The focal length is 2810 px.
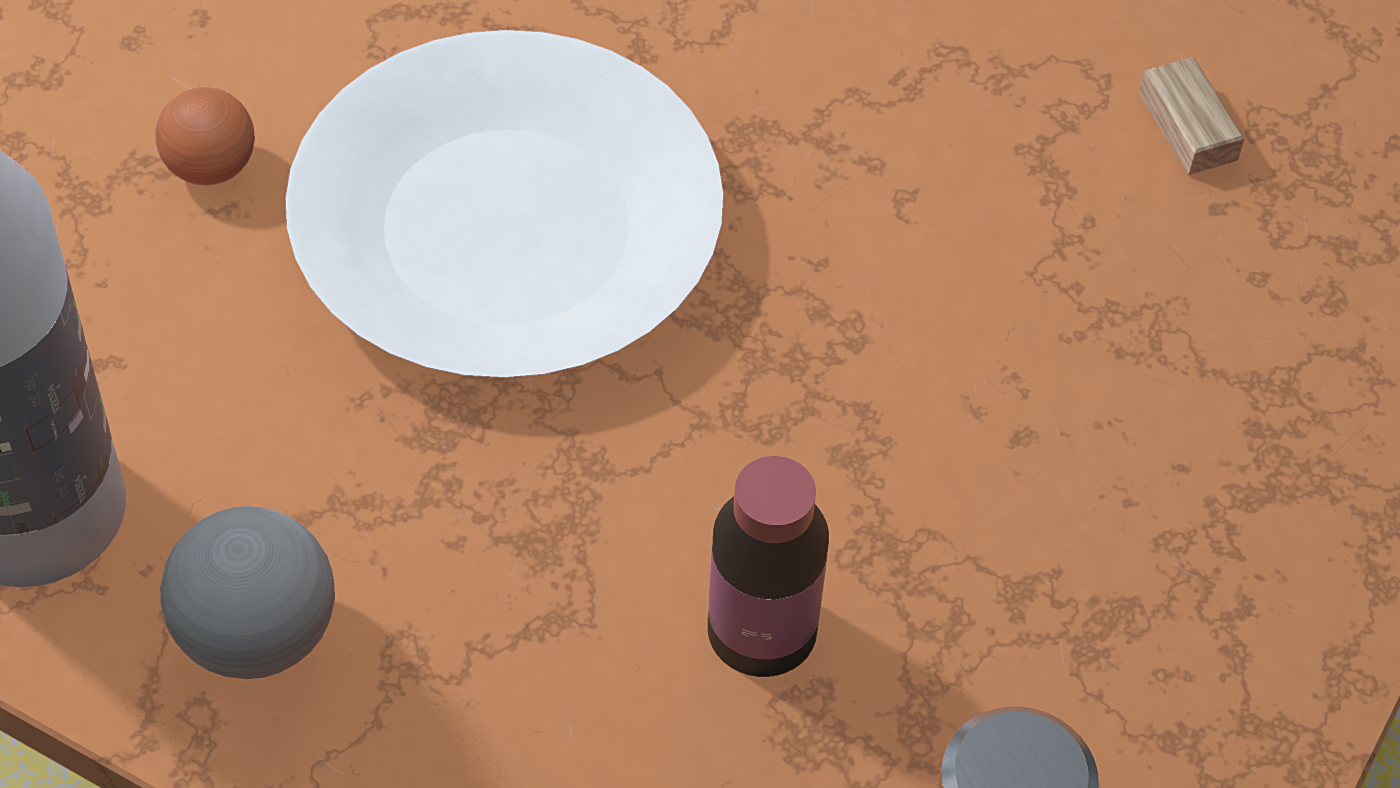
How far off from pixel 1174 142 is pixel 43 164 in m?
0.50

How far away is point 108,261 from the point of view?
1.21m

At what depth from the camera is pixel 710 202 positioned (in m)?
1.21

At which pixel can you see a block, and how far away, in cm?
[1191,115], 125.1 cm

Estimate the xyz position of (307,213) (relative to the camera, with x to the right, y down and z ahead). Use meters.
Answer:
(-0.168, -0.077, 1.203)

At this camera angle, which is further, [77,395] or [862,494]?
[862,494]

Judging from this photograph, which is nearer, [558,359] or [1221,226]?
[558,359]

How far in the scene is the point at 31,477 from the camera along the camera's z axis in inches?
41.77

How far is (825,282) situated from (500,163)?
6.09 inches

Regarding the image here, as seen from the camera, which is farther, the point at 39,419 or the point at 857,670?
the point at 857,670

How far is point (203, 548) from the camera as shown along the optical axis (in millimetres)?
1061

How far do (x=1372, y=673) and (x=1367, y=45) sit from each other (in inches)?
13.04

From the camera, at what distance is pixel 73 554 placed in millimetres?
1116

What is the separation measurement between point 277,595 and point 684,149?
295mm

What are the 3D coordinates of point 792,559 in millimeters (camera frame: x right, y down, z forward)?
(34, 62, 1044)

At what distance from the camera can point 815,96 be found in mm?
1274

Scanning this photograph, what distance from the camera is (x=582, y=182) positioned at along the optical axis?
4.062 ft

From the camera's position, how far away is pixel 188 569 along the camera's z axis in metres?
1.06
